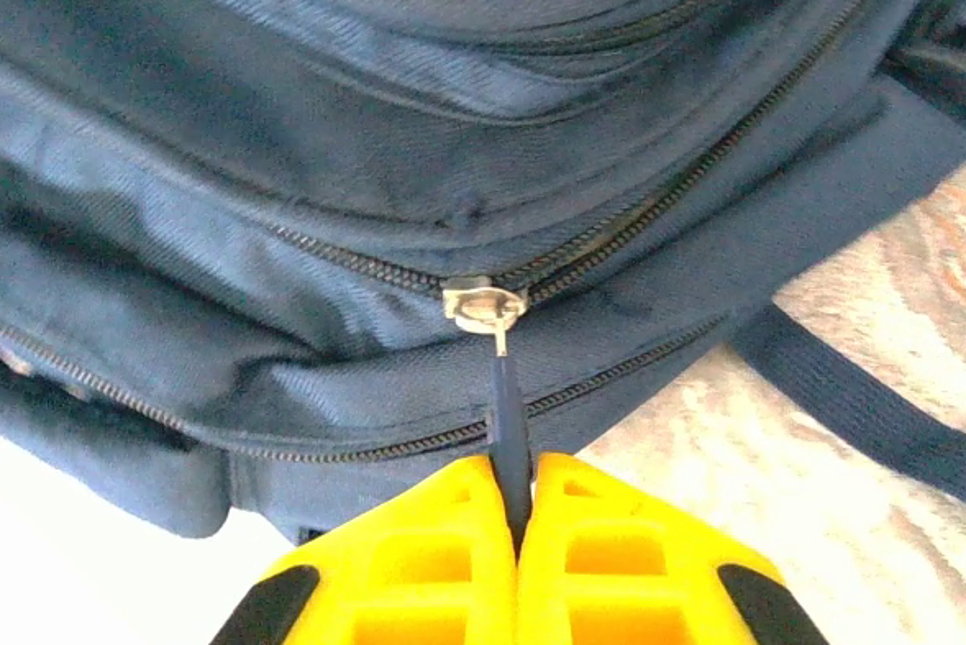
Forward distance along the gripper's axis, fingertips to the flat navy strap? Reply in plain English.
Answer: Close to 9.3 cm.
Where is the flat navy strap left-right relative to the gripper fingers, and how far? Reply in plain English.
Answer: Maybe 11.7 cm right.
